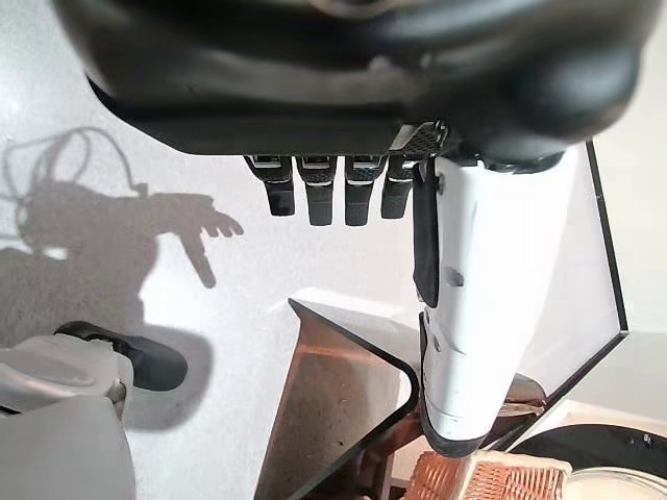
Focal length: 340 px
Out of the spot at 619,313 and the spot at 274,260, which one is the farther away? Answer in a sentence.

It's the spot at 619,313.

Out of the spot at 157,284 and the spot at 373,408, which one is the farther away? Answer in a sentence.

It's the spot at 373,408.

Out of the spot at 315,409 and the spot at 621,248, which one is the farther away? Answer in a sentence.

It's the spot at 621,248.

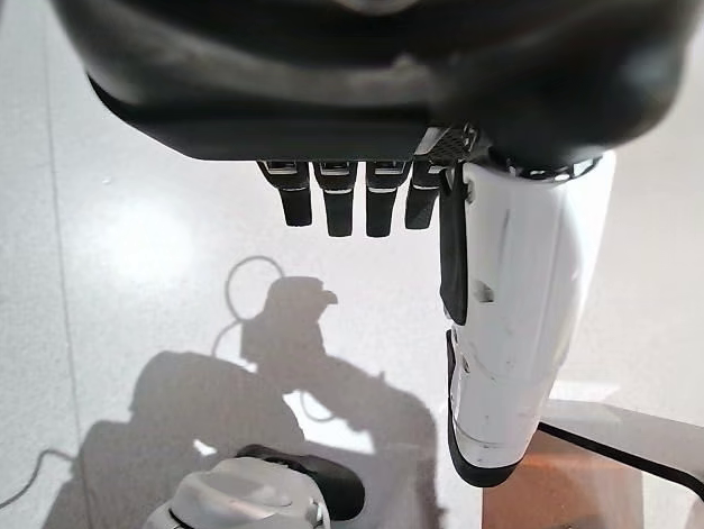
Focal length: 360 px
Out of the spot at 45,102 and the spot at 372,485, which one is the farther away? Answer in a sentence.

It's the spot at 45,102.

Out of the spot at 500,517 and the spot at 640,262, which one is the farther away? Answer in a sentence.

It's the spot at 640,262.

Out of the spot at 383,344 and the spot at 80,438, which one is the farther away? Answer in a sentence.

It's the spot at 383,344.

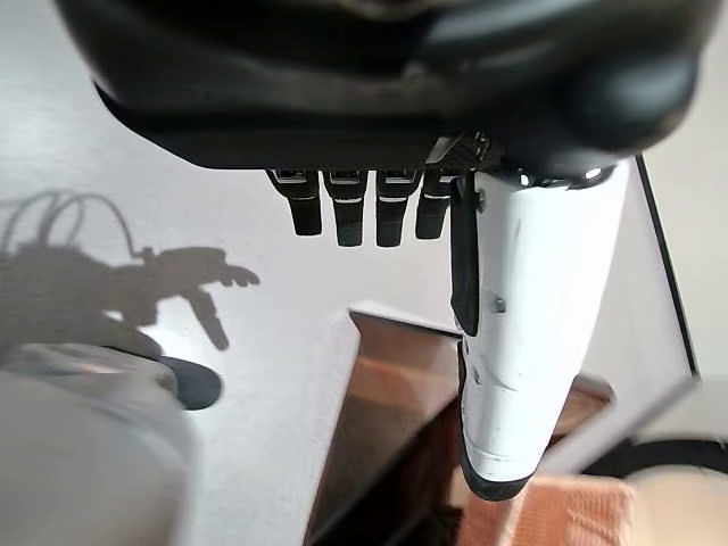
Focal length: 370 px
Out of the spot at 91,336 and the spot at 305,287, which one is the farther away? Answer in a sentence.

It's the spot at 305,287.

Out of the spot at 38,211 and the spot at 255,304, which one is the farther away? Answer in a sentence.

It's the spot at 255,304.

